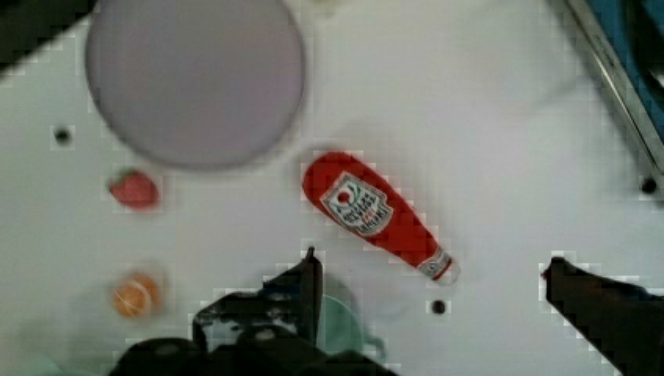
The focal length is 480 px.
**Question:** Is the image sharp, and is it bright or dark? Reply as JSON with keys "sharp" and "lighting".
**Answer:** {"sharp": false, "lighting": "bright"}

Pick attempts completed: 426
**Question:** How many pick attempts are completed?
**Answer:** 426 pick attempts have been completed.

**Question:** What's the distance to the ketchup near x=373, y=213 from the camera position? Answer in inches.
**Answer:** 20.1

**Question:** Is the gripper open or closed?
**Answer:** The gripper is open.

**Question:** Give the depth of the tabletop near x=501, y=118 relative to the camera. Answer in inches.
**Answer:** 22.0

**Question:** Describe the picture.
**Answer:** A robot gripper's view of a white surface with a red ketchup bottle, a round lilac plate, a strawberry, a small orange item and a green cup.

